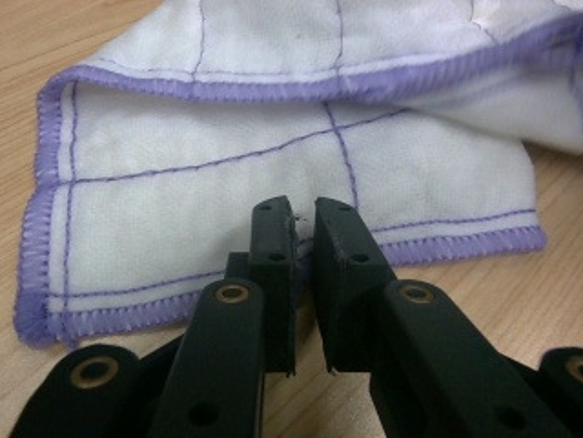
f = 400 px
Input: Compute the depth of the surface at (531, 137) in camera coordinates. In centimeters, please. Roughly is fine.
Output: The surface at (531, 137) is at a depth of 13 centimeters.
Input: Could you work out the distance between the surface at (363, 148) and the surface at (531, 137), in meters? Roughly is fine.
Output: The vector from the surface at (363, 148) to the surface at (531, 137) has a length of 0.06 meters.
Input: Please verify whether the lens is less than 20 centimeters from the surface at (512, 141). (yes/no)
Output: Yes
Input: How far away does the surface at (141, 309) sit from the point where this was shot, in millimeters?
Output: In this image, the depth of the surface at (141, 309) is roughly 101 millimeters.
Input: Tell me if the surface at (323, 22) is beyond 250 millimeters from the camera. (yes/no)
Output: No
